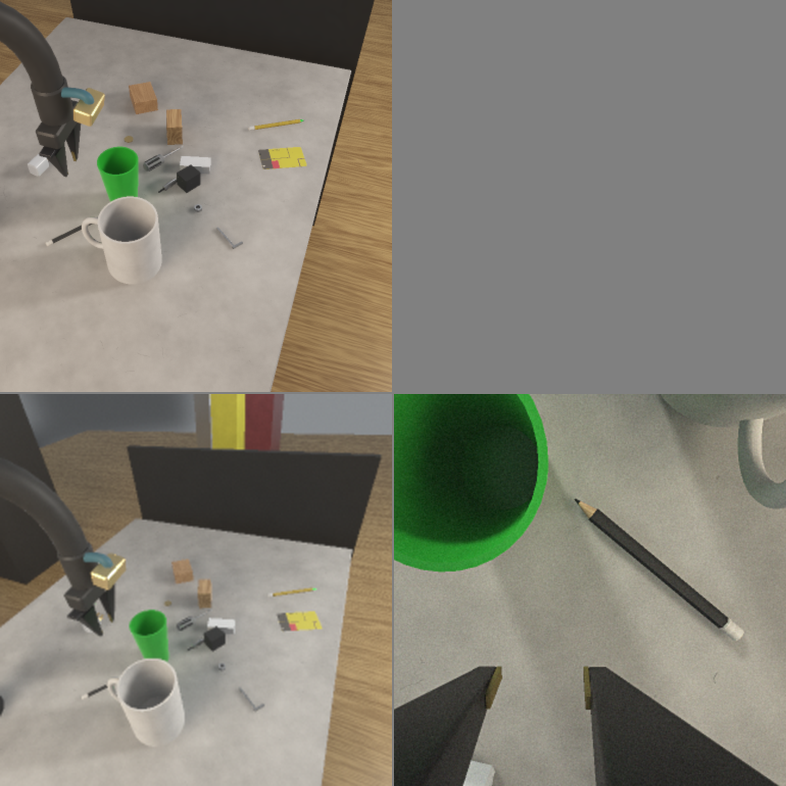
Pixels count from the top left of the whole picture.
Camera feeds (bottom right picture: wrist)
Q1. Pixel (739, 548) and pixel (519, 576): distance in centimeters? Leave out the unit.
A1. 12.0

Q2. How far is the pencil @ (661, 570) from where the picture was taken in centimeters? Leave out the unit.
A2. 23.8

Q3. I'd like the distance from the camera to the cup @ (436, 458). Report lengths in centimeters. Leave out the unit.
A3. 19.9

